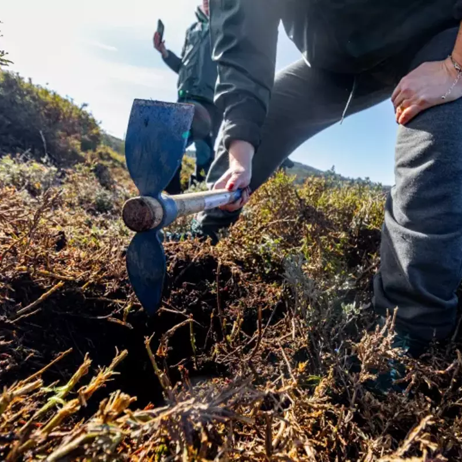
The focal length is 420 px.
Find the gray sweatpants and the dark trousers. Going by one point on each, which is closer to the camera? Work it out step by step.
Gray sweatpants: at (417, 178), depth ≈ 80.4 cm
Dark trousers: at (199, 149), depth ≈ 258.3 cm
Compare the depths: 80.4 < 258.3
Closer to the camera: gray sweatpants
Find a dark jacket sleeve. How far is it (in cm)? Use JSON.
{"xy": [174, 58], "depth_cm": 292.9}
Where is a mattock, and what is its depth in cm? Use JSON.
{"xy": [151, 180], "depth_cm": 80.1}
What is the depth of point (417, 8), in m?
0.942
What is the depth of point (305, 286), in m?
0.846
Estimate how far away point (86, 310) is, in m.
0.827
